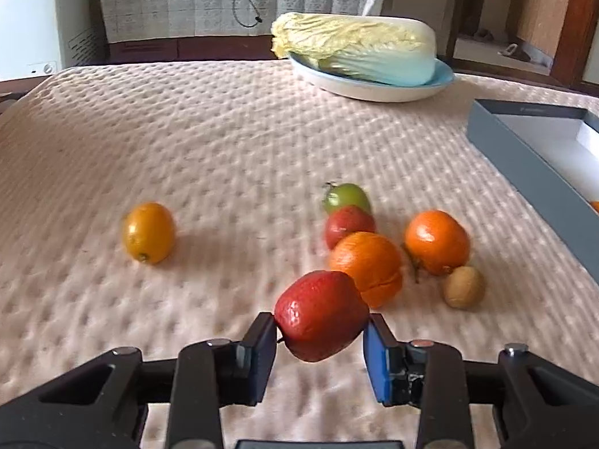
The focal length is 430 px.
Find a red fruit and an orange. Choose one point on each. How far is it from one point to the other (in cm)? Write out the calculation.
Red fruit: at (320, 315), depth ≈ 13.7 cm
Orange: at (367, 256), depth ≈ 21.0 cm
Gap in the image plane ≈ 2.7 cm
Depth gap = 21.0 - 13.7 = 7.3 cm
Straight-line distance = √(gap in the image plane² + depth gap²) = √(2.7² + 7.3²) = 7.8 cm
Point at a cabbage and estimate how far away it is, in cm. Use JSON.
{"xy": [380, 49], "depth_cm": 45.2}
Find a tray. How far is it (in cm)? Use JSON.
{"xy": [561, 155], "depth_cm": 39.9}
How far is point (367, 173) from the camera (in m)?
0.338
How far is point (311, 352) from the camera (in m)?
0.138
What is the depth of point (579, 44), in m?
2.174
